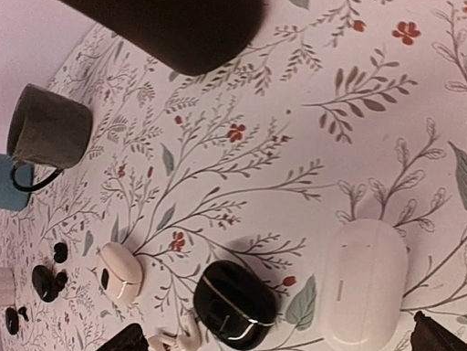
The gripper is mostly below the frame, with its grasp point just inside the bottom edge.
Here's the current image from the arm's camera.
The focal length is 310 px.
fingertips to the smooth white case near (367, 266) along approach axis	1.5 in
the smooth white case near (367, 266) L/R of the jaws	right
